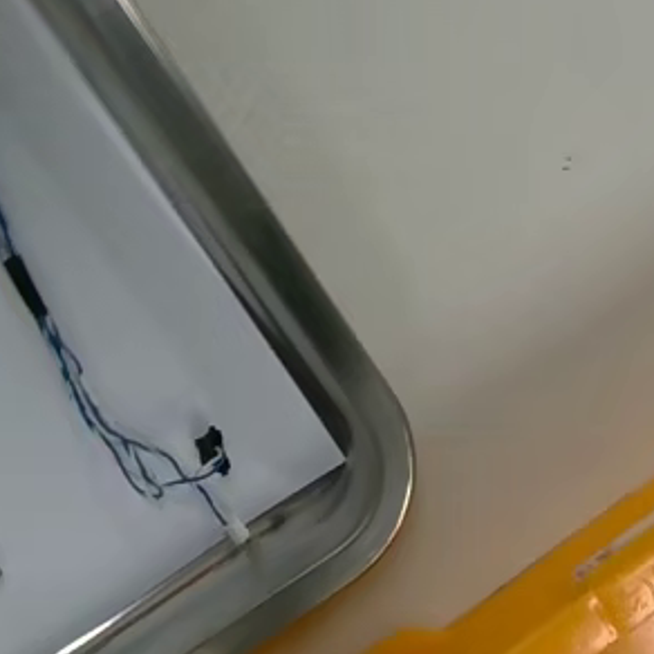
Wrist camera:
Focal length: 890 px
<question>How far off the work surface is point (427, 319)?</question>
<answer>About 0.0 centimetres.</answer>
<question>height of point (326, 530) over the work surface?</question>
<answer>About 1.7 centimetres.</answer>
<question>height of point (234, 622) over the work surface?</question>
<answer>About 2.6 centimetres.</answer>
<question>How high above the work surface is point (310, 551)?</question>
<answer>About 2.0 centimetres.</answer>
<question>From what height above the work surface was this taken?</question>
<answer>About 27.4 centimetres.</answer>
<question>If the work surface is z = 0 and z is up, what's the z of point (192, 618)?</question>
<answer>About 1.6 centimetres.</answer>
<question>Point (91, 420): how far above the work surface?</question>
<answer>About 0.0 centimetres.</answer>
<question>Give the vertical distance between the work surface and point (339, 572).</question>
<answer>About 2.9 centimetres.</answer>
